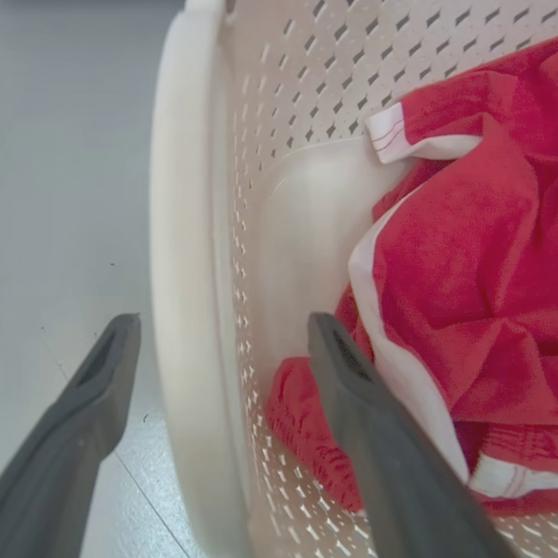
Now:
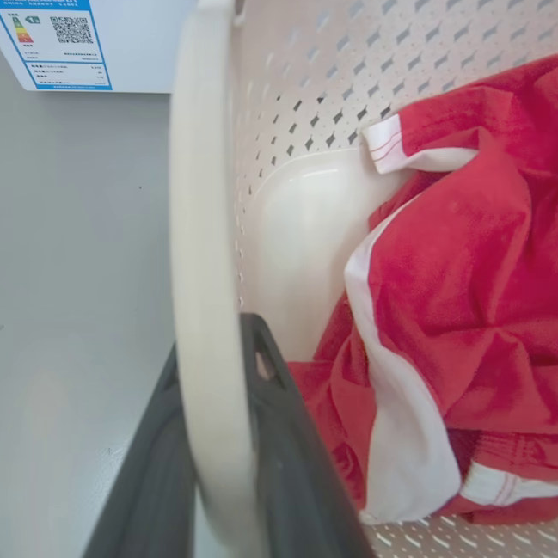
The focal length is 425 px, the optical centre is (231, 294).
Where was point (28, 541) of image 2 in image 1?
out of view
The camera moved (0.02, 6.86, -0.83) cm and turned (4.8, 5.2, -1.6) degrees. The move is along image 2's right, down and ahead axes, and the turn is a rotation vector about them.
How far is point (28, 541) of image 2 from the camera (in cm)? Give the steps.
Same point in image 1: out of view, so can't triangulate
Depth by eye: about 21.1 cm
